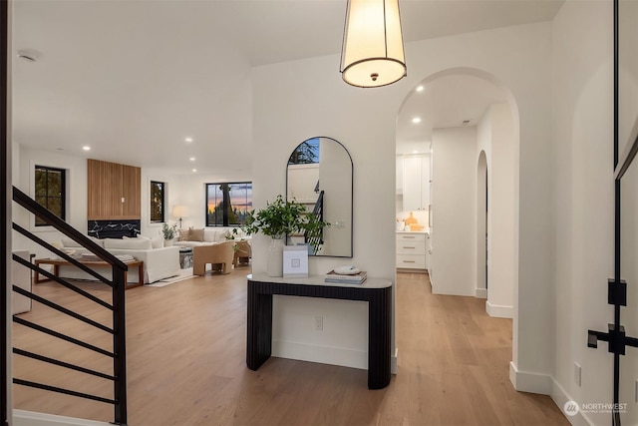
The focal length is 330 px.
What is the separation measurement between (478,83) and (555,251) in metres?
1.99

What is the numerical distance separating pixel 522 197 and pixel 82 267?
2.77 metres

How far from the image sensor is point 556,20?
2266mm

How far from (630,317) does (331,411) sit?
168cm

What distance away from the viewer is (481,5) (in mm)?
2150

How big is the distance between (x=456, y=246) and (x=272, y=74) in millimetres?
3771

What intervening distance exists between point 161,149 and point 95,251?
231 inches

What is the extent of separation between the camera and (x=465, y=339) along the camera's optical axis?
3.37 m

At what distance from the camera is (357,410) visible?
215cm

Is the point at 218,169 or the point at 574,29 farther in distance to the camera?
the point at 218,169

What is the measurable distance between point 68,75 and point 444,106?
409 centimetres

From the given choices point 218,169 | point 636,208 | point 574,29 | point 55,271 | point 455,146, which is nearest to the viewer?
point 636,208

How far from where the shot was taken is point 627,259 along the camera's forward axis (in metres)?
1.52

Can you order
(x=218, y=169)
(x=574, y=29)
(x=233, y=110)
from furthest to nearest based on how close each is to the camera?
(x=218, y=169)
(x=233, y=110)
(x=574, y=29)

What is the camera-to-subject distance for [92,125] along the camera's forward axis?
4977 millimetres

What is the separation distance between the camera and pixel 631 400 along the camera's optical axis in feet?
4.84

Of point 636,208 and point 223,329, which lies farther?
point 223,329

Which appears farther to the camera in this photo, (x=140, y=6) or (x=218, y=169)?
(x=218, y=169)

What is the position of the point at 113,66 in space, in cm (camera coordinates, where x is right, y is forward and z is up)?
(-185, 297, 132)

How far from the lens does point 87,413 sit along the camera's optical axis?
2086 mm

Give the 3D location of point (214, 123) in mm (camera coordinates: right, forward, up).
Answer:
(-1570, 4977, 1352)

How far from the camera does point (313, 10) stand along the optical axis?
86.3 inches

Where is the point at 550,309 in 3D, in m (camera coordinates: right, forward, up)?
(1.63, 2.32, -0.68)
